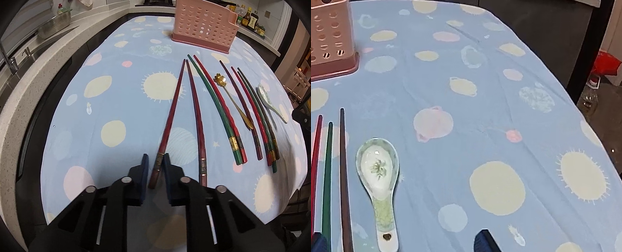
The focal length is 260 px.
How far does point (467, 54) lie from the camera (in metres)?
0.391

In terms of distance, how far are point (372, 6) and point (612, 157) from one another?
148.9 centimetres

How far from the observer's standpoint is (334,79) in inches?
12.07

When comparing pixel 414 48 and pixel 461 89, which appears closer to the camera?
pixel 461 89

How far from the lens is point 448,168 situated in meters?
0.228

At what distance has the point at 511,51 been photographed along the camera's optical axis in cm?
43.0

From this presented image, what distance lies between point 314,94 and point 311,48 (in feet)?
0.209

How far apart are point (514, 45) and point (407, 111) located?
0.268 m

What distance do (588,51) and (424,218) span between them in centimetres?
116.0

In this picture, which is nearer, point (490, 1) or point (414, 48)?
point (414, 48)

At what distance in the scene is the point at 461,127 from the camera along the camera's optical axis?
0.883 ft

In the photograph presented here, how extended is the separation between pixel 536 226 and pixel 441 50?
29.1 cm

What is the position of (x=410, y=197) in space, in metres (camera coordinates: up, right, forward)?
(-0.059, -0.045, 0.200)

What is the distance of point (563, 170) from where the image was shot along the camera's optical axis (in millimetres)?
255

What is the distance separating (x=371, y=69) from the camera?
329mm

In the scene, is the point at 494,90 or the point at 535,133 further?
the point at 494,90

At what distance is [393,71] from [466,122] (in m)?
0.129

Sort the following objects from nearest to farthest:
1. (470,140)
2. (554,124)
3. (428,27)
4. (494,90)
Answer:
(470,140) < (554,124) < (494,90) < (428,27)

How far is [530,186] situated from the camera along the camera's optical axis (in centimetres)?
23.0

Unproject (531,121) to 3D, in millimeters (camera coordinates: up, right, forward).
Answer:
(7, 78, 298)

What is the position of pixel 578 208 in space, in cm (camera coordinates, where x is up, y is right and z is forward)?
(-7.3, 11.2, 22.3)

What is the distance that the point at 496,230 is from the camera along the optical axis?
0.631 ft

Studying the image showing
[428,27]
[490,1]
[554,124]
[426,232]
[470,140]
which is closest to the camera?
[426,232]
